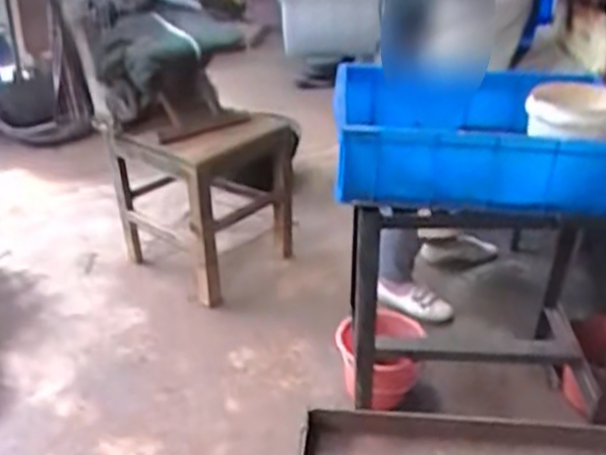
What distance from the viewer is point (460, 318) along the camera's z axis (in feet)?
6.478

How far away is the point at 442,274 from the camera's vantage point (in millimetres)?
2246

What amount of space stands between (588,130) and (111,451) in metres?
1.291

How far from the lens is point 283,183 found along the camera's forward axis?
219.9 centimetres

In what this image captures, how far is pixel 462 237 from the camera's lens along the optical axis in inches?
87.49

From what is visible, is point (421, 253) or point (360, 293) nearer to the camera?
point (360, 293)

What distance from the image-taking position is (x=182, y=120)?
7.144ft

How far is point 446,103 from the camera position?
1270mm

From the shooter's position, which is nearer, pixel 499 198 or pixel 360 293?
pixel 499 198

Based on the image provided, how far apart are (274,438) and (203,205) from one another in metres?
0.842

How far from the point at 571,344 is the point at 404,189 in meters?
0.873

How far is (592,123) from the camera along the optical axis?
43.97 inches

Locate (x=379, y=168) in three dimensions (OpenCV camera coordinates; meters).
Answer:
(0.122, -0.094, 1.090)

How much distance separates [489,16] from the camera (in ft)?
4.029

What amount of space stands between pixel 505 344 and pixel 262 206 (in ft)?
3.118

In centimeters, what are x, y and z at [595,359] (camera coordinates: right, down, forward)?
(63.5, 28.7, 147.7)

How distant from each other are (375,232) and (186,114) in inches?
44.62

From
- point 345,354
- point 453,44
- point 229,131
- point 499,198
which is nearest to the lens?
point 499,198

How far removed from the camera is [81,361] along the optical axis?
1.945 meters

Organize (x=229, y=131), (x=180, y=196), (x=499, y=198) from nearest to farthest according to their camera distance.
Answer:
1. (x=499, y=198)
2. (x=229, y=131)
3. (x=180, y=196)

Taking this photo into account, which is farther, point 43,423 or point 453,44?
point 43,423

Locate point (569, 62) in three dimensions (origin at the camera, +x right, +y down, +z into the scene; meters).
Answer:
(0.647, -0.401, 1.656)

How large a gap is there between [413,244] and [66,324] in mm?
1124
